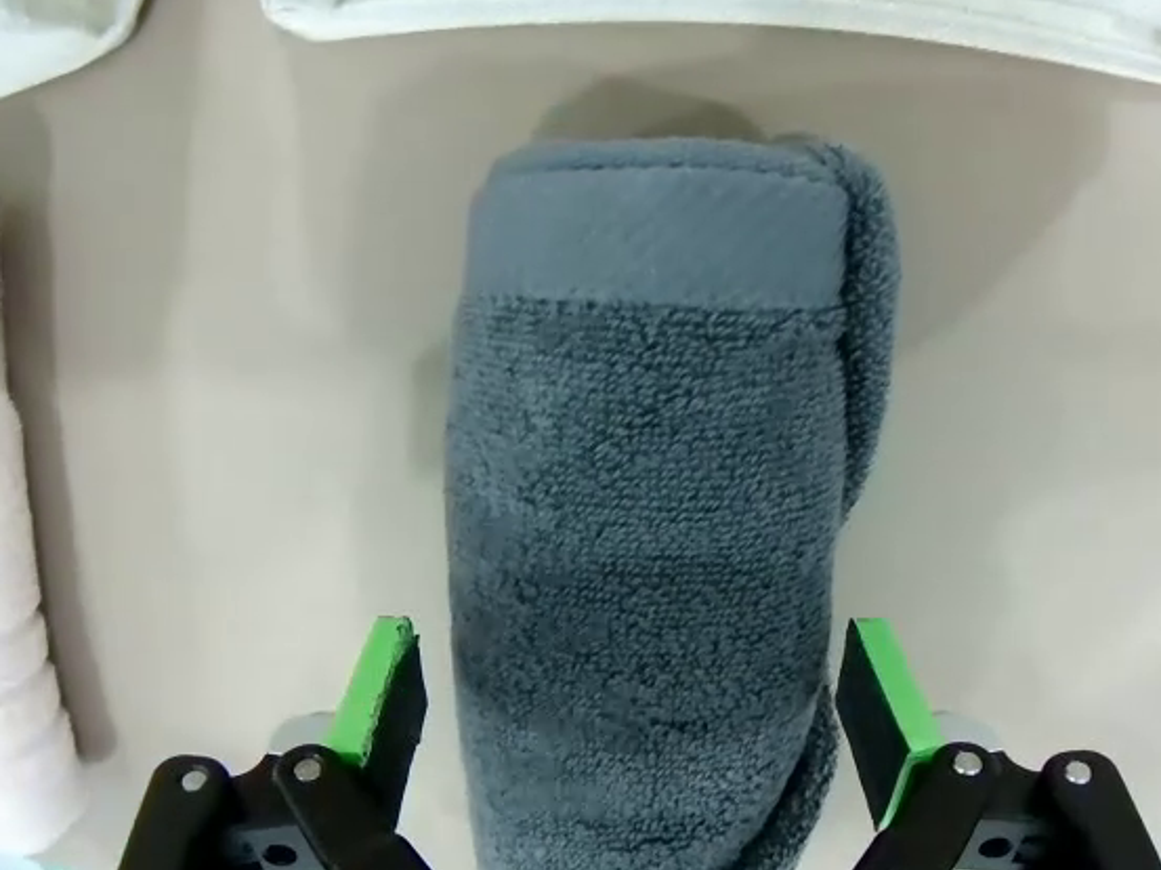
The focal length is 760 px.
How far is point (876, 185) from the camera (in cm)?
11.5
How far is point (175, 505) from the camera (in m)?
0.191
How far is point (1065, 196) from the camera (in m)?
0.179
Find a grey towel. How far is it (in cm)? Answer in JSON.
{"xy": [674, 339], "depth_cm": 11.4}
